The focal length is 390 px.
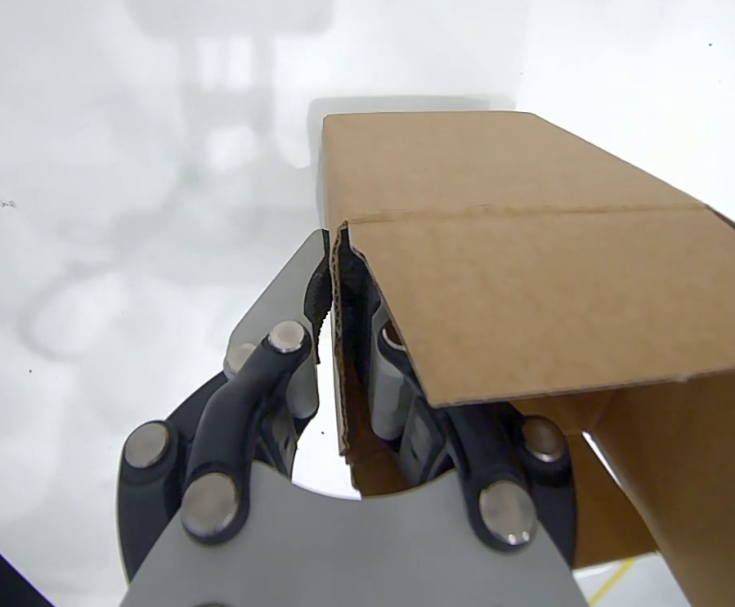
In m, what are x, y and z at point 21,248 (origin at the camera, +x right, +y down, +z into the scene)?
(-0.153, -0.023, 0.166)

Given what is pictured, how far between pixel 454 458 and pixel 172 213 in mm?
153

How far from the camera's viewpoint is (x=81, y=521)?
0.947 ft

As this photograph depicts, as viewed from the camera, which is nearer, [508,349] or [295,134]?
[508,349]

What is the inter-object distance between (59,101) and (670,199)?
0.690ft

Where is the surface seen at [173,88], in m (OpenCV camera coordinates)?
(-0.075, -0.080, 0.137)

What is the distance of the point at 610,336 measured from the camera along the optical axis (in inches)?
2.95

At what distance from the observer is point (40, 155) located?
0.474ft

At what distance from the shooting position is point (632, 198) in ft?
0.346

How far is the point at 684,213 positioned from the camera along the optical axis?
0.333 feet

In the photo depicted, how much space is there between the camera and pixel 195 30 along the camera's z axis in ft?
0.415

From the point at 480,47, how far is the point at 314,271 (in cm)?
11.4

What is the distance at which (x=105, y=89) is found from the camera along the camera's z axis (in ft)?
0.439

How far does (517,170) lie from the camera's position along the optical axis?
11.5 cm

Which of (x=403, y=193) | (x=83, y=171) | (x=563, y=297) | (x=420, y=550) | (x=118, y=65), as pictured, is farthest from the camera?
(x=83, y=171)

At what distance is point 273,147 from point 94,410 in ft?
0.600

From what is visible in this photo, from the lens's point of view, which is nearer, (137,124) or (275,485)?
(275,485)
